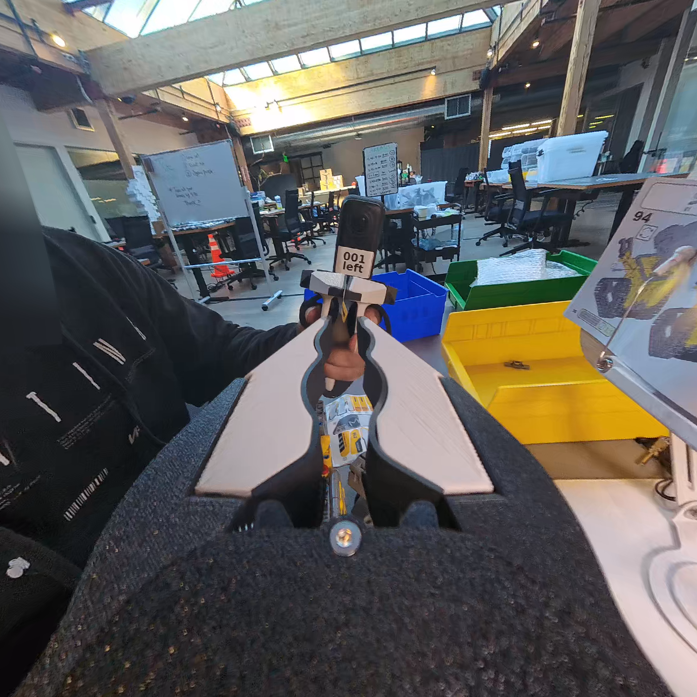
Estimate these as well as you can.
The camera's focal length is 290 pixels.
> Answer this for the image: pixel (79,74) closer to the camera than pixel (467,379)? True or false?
False.
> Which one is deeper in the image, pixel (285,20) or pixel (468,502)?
Pixel (285,20) is deeper.
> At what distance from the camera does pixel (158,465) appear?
The camera is 68 millimeters from pixel (158,465).
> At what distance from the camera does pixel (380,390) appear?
Roughly 100 millimeters from the viewpoint.
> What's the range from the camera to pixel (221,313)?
Around 3155 millimeters.
